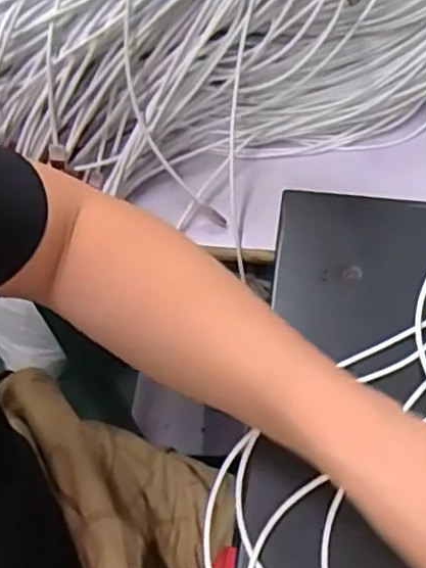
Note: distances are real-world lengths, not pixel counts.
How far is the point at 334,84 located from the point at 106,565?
430 mm

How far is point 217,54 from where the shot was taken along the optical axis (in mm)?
511

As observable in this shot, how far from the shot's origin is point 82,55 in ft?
1.604

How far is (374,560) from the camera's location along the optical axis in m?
0.380

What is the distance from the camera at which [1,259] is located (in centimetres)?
35.8

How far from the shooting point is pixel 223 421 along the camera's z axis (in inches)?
46.52

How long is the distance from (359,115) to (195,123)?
0.148 metres

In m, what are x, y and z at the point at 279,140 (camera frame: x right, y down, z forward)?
(0.062, -0.131, 0.593)

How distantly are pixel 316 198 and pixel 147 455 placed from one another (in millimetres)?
284

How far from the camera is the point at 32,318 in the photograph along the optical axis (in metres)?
1.247

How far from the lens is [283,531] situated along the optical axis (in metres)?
0.393

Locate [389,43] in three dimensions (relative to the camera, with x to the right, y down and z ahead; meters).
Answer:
(0.153, -0.207, 0.551)

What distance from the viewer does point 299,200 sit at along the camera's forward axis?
53.2 centimetres

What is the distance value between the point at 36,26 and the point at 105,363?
2.351 ft

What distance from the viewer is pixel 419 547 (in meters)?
0.294

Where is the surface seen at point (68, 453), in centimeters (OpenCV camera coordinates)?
(-11.8, 14.0, 54.8)
